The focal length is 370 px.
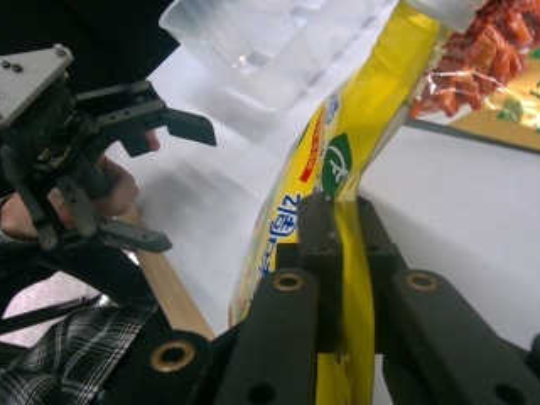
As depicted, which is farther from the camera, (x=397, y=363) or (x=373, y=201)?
(x=373, y=201)

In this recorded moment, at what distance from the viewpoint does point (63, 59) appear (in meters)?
0.244

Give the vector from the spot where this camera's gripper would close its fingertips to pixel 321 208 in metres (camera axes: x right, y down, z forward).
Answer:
(-0.004, -0.005, -0.010)

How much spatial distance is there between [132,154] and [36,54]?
9.2 centimetres

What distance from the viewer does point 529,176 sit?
189 millimetres

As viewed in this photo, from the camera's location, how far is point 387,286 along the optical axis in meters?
0.071

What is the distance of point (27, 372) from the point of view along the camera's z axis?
353 mm

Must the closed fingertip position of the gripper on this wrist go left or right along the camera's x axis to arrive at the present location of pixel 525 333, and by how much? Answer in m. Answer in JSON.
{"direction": "right", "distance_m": 0.098}

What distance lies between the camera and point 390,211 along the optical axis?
22.6cm

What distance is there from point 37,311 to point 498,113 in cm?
161.0

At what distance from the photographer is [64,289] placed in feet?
5.235

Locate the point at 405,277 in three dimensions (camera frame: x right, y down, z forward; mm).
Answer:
(27, 15, 70)

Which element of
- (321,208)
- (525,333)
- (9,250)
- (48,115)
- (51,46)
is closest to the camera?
(321,208)

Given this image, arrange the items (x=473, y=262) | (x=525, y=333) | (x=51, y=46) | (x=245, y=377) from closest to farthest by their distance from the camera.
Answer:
1. (x=245, y=377)
2. (x=525, y=333)
3. (x=473, y=262)
4. (x=51, y=46)

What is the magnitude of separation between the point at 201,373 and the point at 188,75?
19.06 inches

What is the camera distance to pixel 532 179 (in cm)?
18.7

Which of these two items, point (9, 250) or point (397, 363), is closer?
point (397, 363)

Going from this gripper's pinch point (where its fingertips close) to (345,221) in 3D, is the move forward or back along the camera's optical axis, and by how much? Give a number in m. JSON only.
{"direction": "back", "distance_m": 0.025}

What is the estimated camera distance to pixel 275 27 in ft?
1.158

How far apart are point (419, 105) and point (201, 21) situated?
25.3 cm

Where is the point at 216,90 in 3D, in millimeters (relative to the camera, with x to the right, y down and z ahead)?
(-60, -128, 425)

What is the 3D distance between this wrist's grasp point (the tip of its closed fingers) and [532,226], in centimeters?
13.3

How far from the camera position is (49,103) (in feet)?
0.835

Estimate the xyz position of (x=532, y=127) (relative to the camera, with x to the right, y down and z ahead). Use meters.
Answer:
(0.148, -0.043, 0.195)

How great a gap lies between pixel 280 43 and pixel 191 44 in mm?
98

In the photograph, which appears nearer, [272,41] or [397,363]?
[397,363]

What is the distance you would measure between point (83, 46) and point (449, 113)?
123.6 cm
